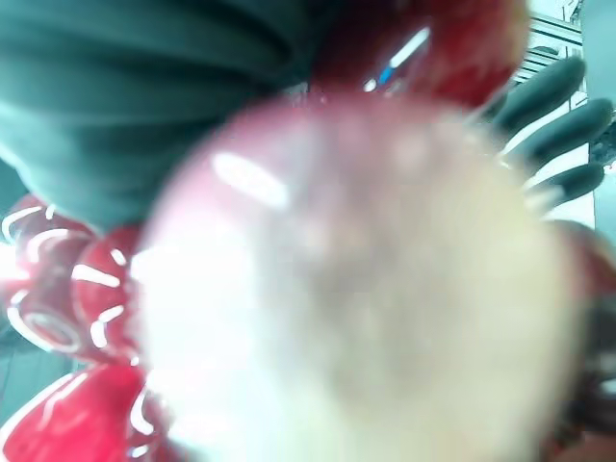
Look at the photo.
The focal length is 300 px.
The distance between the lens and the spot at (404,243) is 6.8 centimetres.
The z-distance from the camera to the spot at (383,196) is 6.7 centimetres.
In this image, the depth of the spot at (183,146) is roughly 6.0 centimetres.
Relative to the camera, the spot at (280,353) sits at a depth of 6.8 centimetres.
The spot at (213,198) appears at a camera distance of 6.5 centimetres.
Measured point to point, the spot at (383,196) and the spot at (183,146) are 4.3 centimetres apart.
